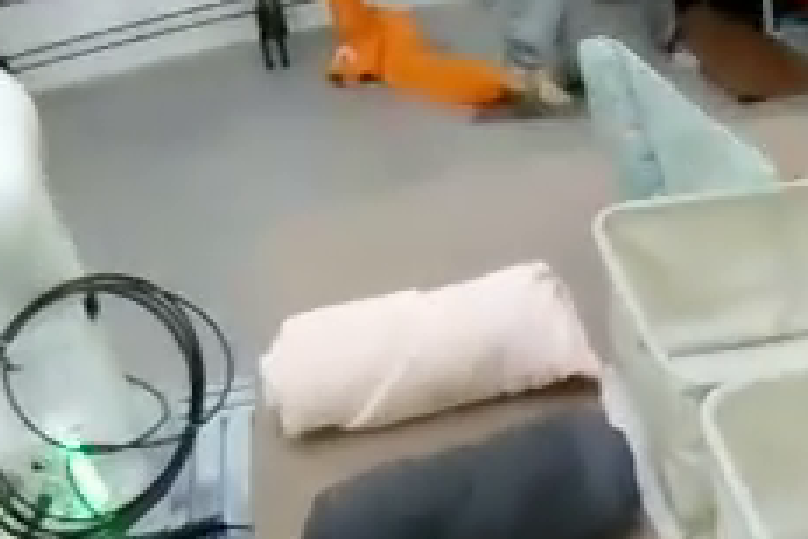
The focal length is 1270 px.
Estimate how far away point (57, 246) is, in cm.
101.4
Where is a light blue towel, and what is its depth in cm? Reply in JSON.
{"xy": [669, 141], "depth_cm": 107.2}
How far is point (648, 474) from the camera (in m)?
0.844
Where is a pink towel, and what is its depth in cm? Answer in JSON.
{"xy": [390, 358], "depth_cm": 93.4}
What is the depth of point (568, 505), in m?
0.771
